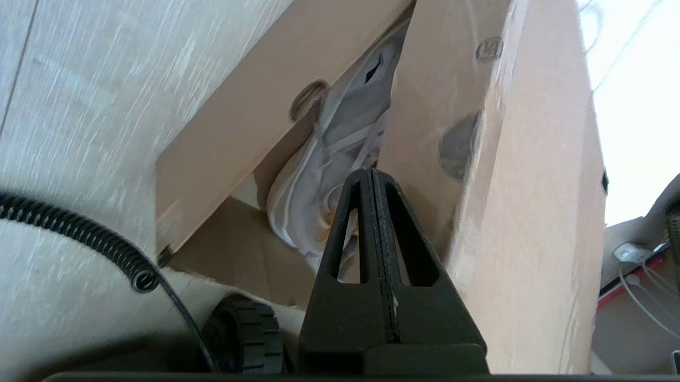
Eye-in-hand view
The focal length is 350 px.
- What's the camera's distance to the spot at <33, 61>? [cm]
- Approximately 23.7 centimeters.
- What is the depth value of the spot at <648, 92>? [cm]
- Approximately 47.6 centimeters.
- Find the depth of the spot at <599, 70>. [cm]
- Approximately 40.9 centimeters.
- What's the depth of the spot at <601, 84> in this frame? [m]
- Approximately 0.429 meters.
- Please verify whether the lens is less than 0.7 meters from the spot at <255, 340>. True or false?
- True.
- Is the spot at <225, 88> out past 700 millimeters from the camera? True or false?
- False.
